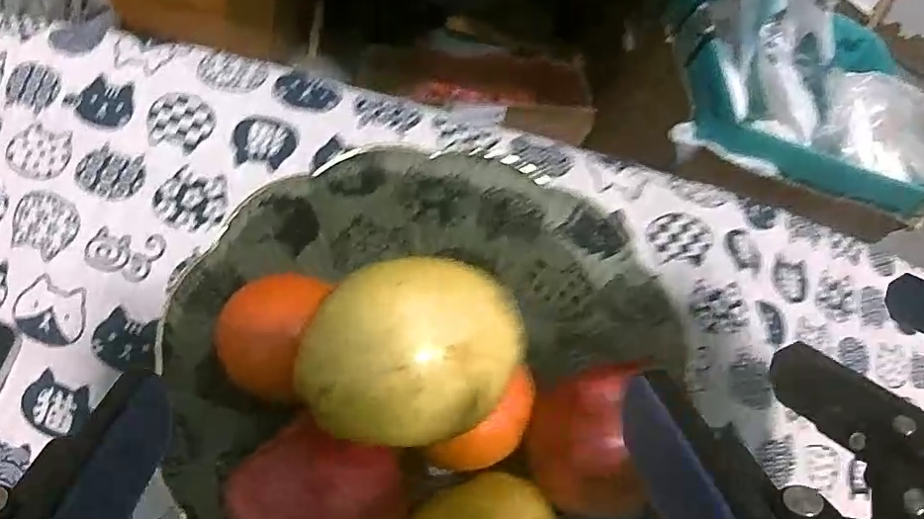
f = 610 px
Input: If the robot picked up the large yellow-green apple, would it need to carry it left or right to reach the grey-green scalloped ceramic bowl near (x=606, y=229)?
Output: right
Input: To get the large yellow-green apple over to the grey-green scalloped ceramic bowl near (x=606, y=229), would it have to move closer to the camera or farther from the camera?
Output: farther
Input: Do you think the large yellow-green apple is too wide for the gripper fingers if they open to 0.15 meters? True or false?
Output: false
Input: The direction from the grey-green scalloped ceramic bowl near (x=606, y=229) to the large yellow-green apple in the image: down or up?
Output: down
